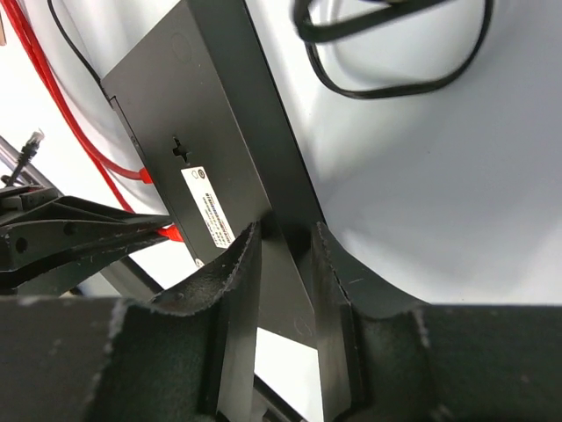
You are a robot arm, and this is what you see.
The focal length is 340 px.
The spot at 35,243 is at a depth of 178 millimetres.
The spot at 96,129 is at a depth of 310 millimetres.
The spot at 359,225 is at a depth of 159 millimetres.
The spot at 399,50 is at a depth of 115 millimetres.
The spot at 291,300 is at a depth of 172 millimetres.
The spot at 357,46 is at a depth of 124 millimetres.
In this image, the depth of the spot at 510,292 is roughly 126 millimetres.
